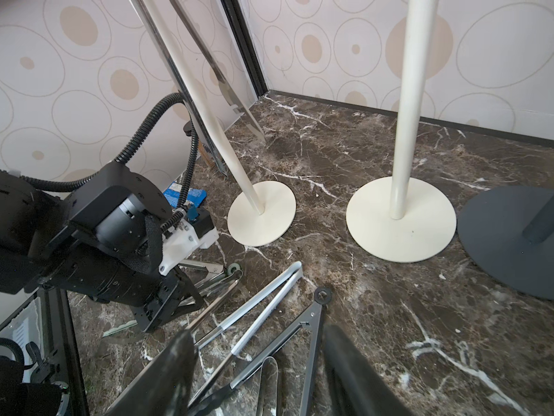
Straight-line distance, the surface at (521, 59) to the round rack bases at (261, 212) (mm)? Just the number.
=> 426
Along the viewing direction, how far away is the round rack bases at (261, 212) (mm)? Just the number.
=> 436
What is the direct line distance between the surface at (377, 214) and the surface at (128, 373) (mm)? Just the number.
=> 450
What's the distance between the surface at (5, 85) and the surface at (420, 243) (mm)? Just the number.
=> 719
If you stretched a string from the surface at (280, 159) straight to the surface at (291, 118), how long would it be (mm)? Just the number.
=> 132
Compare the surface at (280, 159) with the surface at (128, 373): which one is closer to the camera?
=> surface at (128, 373)
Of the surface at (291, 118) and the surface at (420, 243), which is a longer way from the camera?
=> surface at (291, 118)
